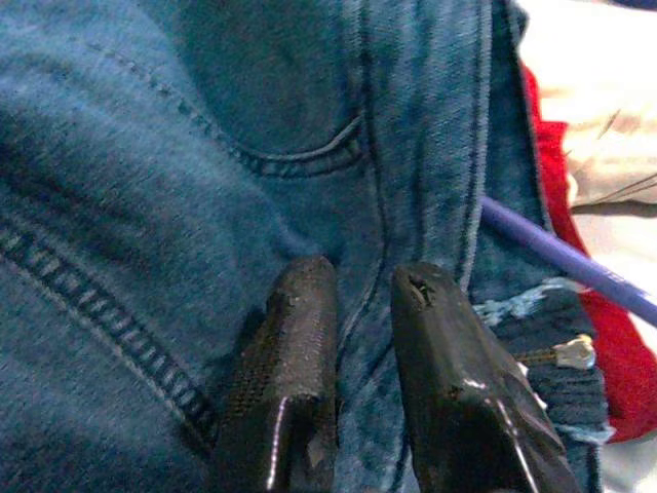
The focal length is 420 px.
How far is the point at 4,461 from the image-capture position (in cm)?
6.6

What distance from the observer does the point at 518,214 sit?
142 mm

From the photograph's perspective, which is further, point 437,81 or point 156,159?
point 437,81

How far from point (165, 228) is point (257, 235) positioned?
3.1 cm

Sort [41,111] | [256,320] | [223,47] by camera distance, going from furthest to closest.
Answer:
1. [223,47]
2. [256,320]
3. [41,111]

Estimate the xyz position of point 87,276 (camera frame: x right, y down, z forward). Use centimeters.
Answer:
(-4.7, 0.6, 8.0)

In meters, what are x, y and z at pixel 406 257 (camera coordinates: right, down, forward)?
(0.022, 0.003, 0.123)

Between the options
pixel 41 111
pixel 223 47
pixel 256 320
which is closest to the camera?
pixel 41 111

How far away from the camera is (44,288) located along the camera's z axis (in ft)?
0.253

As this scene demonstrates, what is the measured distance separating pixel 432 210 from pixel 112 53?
0.090 metres

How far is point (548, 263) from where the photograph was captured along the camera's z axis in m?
0.133

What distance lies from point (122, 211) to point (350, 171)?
0.225ft

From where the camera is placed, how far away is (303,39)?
120mm

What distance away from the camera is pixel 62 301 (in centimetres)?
7.8

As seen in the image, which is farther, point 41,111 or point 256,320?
point 256,320

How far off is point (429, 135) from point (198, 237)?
0.224ft

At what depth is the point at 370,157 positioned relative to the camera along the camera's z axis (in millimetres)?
125

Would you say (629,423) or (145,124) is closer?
(145,124)

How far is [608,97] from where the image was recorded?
0.835ft

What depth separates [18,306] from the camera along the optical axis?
7.5cm

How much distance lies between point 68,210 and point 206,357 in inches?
1.59

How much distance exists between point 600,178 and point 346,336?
0.651 feet

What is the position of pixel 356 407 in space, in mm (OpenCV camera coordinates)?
(6, 39, 100)
